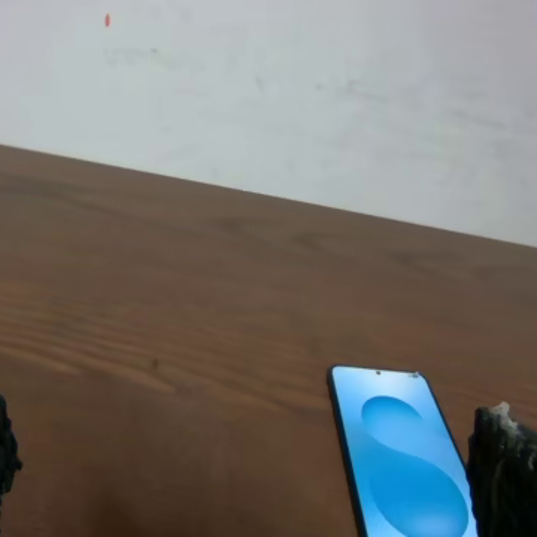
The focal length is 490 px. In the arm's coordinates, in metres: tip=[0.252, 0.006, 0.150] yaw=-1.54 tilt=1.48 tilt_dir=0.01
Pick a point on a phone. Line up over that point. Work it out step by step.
Phone: pixel (407, 478)
Spot straight below the gripper: below the image
Offset right in the image ~ 0.122 m
Offset up in the image ~ 0.113 m
Image right, in the arm's axes = (cos(yaw), sin(yaw)) = (cos(-1.54), sin(-1.54)) = (0.031, -1.000)
Image up, in the arm's axes = (-sin(yaw), cos(yaw)) = (1.000, 0.031)
Move = offset right * image right + offset up * image up = 0.122 * (0.031, -1.000) + 0.113 * (1.000, 0.031) = (0.117, -0.118) m
Target = tip + move = (0.252, 0.006) + (0.117, -0.118) = (0.369, -0.112) m
Length of the move = sqrt(0.117**2 + (-0.118)**2) = 0.166 m
Already lined up (within 0.02 m)? 0.166 >= 0.02, so no
